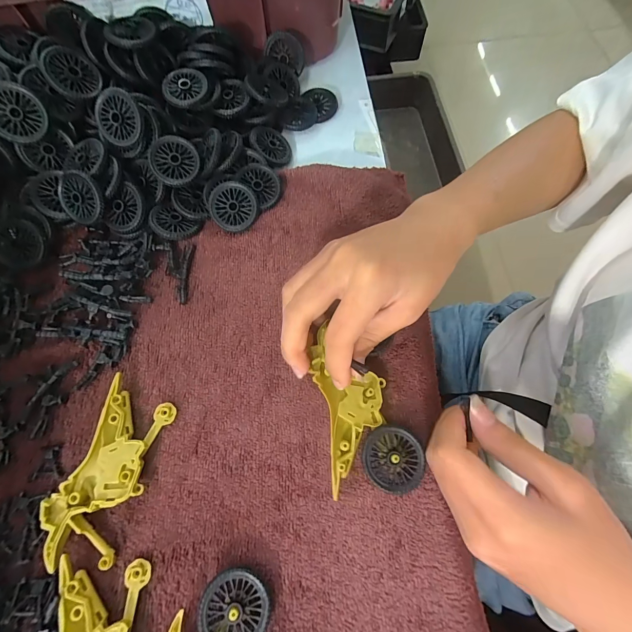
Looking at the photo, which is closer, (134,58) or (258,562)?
(258,562)

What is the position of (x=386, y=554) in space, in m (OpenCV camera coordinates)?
(0.042, 0.141, 0.190)

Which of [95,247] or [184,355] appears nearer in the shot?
[184,355]

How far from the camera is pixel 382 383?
8.53 inches

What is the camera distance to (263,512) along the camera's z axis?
0.199 meters

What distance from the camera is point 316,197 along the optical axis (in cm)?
26.3

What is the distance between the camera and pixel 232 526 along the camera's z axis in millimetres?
197

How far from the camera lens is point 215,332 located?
239mm

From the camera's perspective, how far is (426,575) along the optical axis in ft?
0.610

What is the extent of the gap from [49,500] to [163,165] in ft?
0.786

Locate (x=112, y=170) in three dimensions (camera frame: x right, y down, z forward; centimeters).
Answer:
(-15.7, -11.2, 24.7)

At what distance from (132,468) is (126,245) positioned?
0.165 metres

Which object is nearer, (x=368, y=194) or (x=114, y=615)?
(x=114, y=615)

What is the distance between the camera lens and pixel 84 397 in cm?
22.4

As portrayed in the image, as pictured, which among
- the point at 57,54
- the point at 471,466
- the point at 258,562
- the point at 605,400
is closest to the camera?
the point at 471,466

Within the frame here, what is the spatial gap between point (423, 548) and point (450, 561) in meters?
0.016

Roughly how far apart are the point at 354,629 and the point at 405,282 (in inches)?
7.69

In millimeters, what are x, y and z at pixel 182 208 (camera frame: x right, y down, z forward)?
(-107, -86, 258)

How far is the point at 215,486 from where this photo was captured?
204 millimetres

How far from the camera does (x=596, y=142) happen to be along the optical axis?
246mm

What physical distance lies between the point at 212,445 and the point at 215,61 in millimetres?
302

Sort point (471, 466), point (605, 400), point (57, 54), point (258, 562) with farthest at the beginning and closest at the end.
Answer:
point (57, 54), point (605, 400), point (258, 562), point (471, 466)

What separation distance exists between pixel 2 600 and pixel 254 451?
15.7 cm
